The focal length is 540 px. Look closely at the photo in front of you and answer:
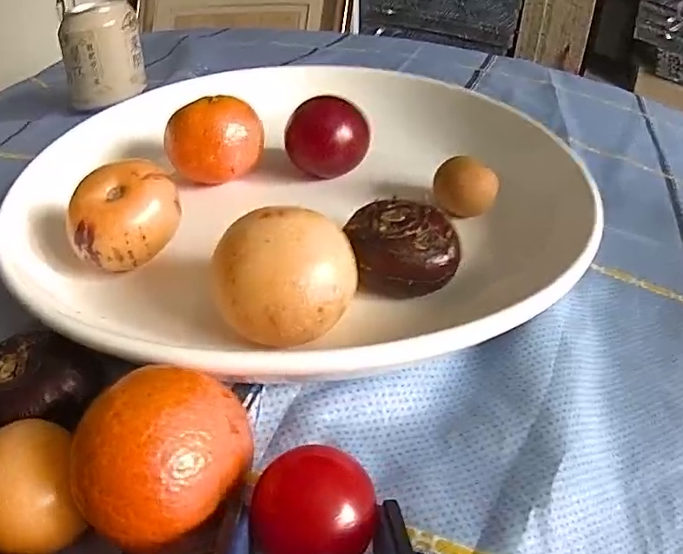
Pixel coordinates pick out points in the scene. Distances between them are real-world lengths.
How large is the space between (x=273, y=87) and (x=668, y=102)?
1.083 metres

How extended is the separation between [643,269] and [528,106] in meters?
0.223

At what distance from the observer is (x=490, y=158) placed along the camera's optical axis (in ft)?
0.881

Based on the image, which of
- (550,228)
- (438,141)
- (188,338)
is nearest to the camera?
(188,338)

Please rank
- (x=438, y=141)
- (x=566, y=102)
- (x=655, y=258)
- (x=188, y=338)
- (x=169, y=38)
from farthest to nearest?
(x=169, y=38), (x=566, y=102), (x=438, y=141), (x=655, y=258), (x=188, y=338)

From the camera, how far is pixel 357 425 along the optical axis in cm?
15.3

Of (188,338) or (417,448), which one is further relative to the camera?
(188,338)

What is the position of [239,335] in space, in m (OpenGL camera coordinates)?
(-0.033, -0.018, -0.169)

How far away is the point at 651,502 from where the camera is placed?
0.133m

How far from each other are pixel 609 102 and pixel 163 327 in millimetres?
467

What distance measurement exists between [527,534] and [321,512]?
6.1cm

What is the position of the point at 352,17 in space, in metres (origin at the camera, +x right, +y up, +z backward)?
(0.035, 0.667, -1.247)

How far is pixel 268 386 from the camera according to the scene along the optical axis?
16.1 cm

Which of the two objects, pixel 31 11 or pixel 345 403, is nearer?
pixel 345 403

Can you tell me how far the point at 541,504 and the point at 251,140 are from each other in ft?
0.636

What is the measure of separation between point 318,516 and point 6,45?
1.490 metres

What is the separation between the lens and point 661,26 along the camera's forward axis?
940 mm

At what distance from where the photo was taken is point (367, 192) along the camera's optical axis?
251mm

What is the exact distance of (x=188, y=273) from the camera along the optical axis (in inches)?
7.89

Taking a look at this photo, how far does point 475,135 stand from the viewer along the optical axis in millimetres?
282

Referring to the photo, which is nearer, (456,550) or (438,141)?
(456,550)

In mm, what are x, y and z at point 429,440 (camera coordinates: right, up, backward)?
(26, -47, -150)

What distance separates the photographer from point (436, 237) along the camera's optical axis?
0.596 feet
